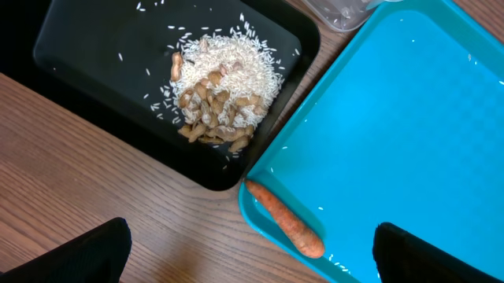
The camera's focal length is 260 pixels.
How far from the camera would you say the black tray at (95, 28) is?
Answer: 0.263m
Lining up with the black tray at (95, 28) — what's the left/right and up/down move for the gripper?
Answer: left by 0.163m and up by 0.062m
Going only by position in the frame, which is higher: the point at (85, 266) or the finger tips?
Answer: the finger tips
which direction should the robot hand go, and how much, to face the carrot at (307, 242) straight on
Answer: right by 0.060m and down by 0.149m
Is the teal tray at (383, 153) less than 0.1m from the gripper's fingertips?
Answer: nope
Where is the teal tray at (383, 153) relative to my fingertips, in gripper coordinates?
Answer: right by 0.146m, down by 0.064m and forward by 0.178m
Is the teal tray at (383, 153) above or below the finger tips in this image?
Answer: above
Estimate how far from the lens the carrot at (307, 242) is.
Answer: 0.279m
